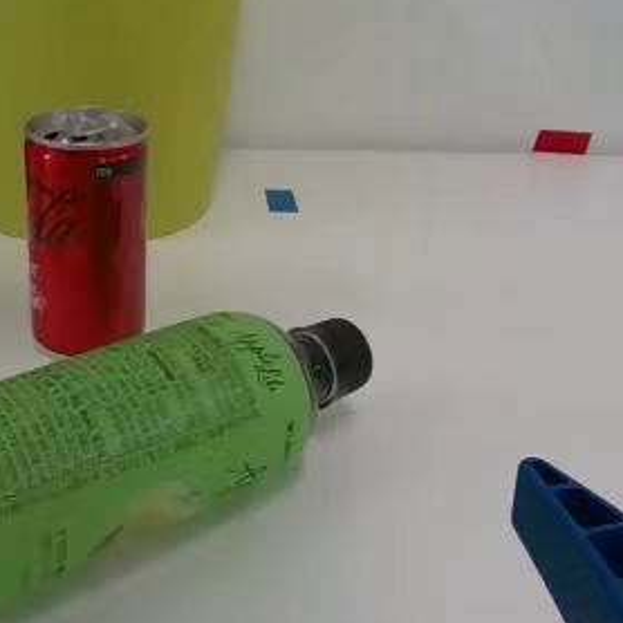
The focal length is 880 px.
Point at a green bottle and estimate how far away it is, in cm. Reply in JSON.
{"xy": [84, 473], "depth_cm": 25.4}
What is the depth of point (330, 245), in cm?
51.9
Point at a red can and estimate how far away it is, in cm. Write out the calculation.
Pixel: (86, 229)
Opposite edges: (28, 231), (144, 231)
Apparent size = 144 - 28 = 116 px
Actual size: about 5.0 cm
Depth = focal length * actual size / apparent size = 880 * 5.0 / 116 = 37.9 cm
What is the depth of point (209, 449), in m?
0.278
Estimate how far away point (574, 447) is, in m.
0.355
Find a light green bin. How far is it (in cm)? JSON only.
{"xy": [84, 3], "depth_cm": 43.5}
